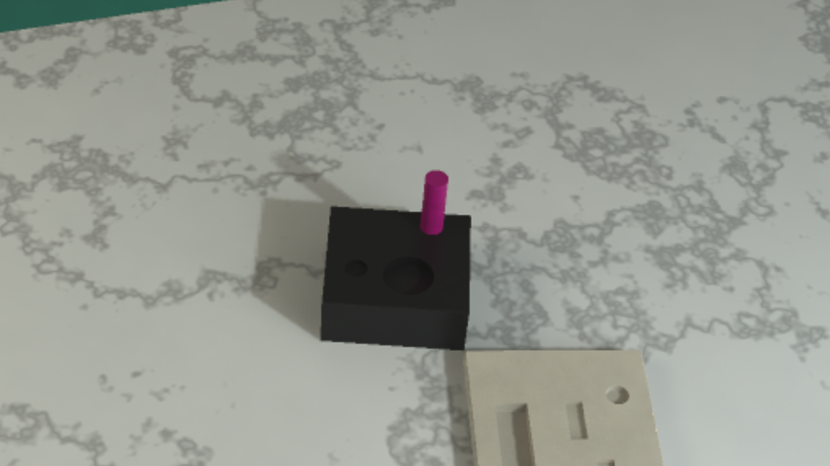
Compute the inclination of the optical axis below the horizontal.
46 degrees
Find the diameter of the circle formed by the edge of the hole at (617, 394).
0.5 inches
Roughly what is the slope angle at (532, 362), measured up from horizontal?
0 degrees
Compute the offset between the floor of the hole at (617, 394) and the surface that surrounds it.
0.2 inches
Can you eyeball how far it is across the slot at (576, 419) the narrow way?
0.4 inches
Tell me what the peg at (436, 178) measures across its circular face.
0.6 inches
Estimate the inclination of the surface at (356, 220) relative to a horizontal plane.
0 degrees
